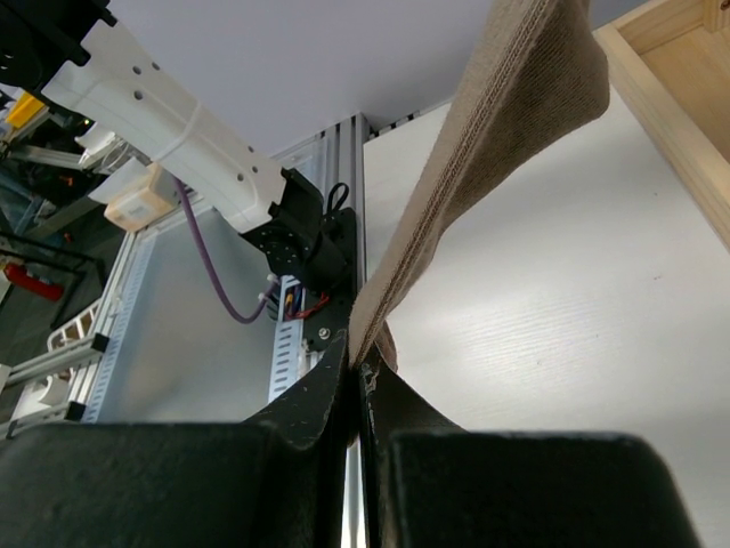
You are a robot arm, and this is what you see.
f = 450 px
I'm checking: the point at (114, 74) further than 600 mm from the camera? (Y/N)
N
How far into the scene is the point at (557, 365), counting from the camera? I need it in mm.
369 mm.
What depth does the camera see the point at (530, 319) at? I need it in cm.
Maybe 40.1 cm.
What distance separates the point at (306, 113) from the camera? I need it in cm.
The depth is 72.3 cm.
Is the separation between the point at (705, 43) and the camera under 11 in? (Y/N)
N
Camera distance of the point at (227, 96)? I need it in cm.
69.3 cm, roughly.
